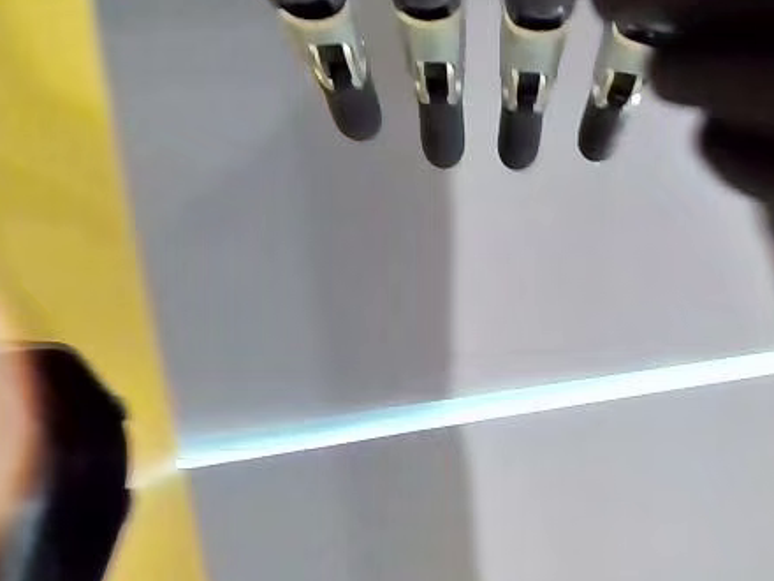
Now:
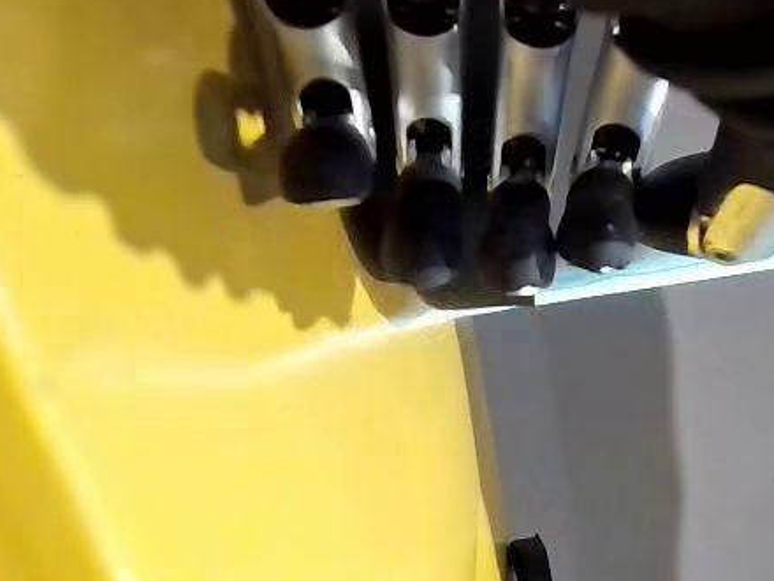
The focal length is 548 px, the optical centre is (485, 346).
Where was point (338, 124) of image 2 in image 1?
moved
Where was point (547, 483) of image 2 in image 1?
out of view
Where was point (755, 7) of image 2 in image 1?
on the gripper
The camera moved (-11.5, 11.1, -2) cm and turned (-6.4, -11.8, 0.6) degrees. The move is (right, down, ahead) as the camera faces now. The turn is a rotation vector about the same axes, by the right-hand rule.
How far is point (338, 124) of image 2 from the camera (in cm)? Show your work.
In image 1: it moved, so can't triangulate
Depth: about 8.0 cm
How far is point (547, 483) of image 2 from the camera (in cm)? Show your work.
In image 1: out of view, so can't triangulate
Depth: about 79.0 cm
